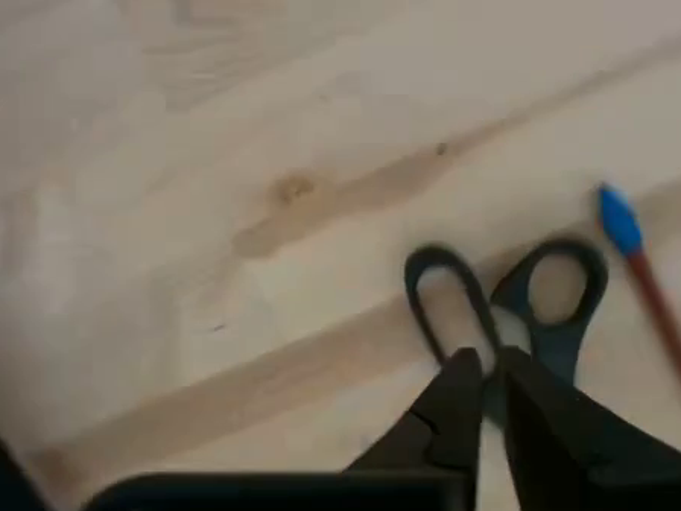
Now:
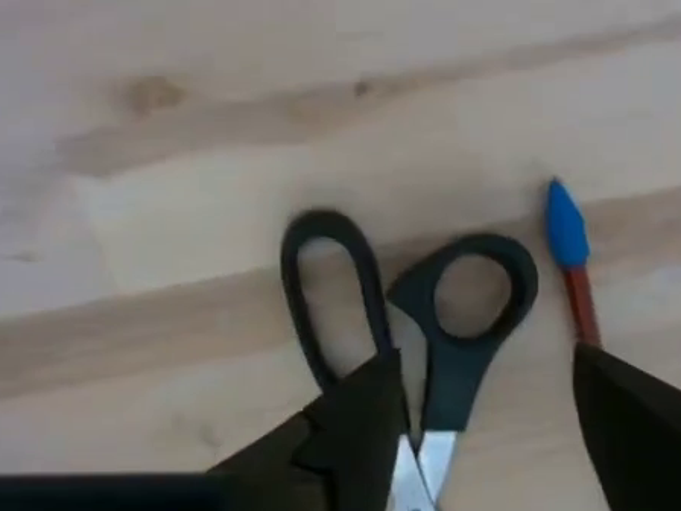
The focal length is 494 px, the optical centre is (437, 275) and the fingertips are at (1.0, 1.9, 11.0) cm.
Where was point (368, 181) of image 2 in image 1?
[461, 216]
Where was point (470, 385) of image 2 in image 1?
[569, 359]
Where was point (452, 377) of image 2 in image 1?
[552, 355]
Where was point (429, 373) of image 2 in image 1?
[534, 357]
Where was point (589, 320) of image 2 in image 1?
[656, 290]
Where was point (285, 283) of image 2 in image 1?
[412, 307]
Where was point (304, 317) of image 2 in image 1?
[429, 332]
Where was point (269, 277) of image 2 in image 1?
[398, 305]
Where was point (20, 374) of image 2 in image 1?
[218, 419]
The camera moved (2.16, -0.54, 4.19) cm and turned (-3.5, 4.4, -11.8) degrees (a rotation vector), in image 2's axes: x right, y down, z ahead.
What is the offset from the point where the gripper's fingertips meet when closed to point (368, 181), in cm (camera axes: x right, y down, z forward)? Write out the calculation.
Match in image 1: (461, 216)
Lens distortion: small
Corrected for the turn = (461, 216) rotated by (3.5, -4.4, 11.8) degrees = (438, 188)
Parallax in x = 438 − 368 = 70 px
Pixels from centre = 438 − 437 = 1 px
Depth = (focal length × move right − pixels from centre × move ahead) ÷ parallax = (494 × 2.16 − 1 × 4.19) ÷ 70 = (1067.04 − 4.19) ÷ 70 = 1062.85 ÷ 70 = 15.2 cm
Right of the camera = (x − centre x) × depth ÷ focal length = (368 − 437) × 15.2 ÷ 494 = -2.1 cm
Down from the camera = (y − centre y) × depth ÷ focal length = (181 − 275) × 15.2 ÷ 494 = -2.9 cm
From the fingertips = (right, down, depth) − fingertips = (-2.1, -2.9, 15.2) − (1.0, 1.9, 11.0) = (-3.1, -4.8, 4.2) cm
Between the fingers? no
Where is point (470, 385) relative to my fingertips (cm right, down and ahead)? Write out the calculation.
Match in image 1: (569, 359)
Lens distortion: small
Corrected for the turn = (569, 359) rotated by (3.5, -4.4, 11.8) degrees = (512, 348)
Parallax in x = 512 − 470 = 42 px
Pixels from centre = 512 − 437 = 75 px
Depth = (focal length × move right − pixels from centre × move ahead) ÷ parallax = (494 × 2.16 − 75 × 4.19) ÷ 42 = (1067.04 − 314.25) ÷ 42 = 752.79 ÷ 42 = 17.9 cm
Right of the camera = (x − centre x) × depth ÷ focal length = (470 − 437) × 17.9 ÷ 494 = 1.2 cm
Down from the camera = (y − centre y) × depth ÷ focal length = (385 − 275) × 17.9 ÷ 494 = 4.0 cm
From the fingertips = (right, down, depth) − fingertips = (1.2, 4.0, 17.9) − (1.0, 1.9, 11.0) = (0.2, 2.1, 6.9) cm
Between the fingers? no
